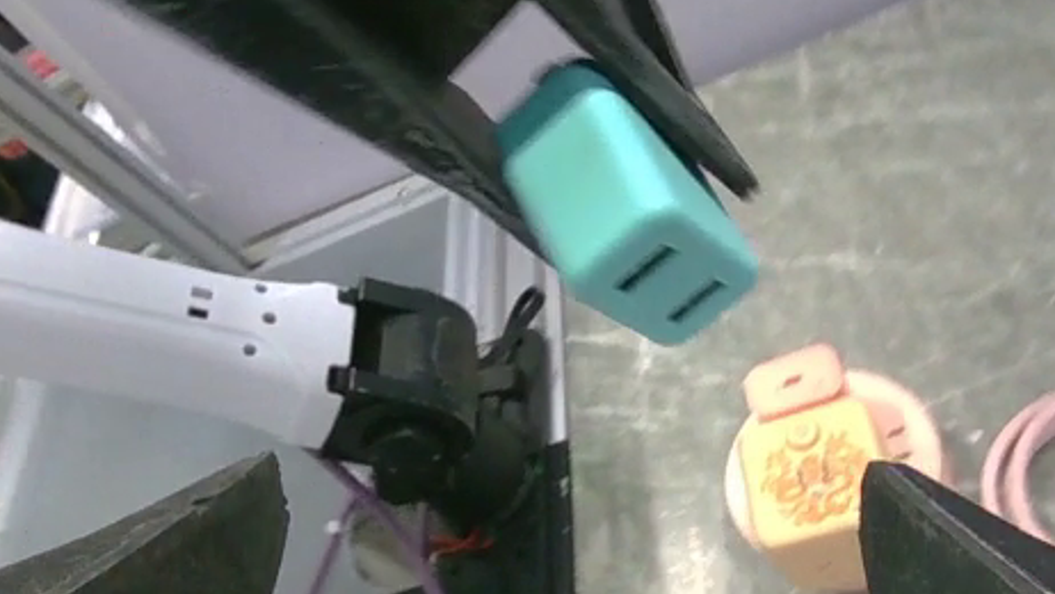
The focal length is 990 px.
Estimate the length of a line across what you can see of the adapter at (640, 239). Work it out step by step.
Real size ≈ 5.5 cm
Opposite edges: (517, 108), (714, 318)
Size in the image = √((714 - 517)² + (318 - 108)²) = 288 px
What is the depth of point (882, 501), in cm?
13.3
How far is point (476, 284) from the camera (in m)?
0.672
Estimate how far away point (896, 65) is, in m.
0.609
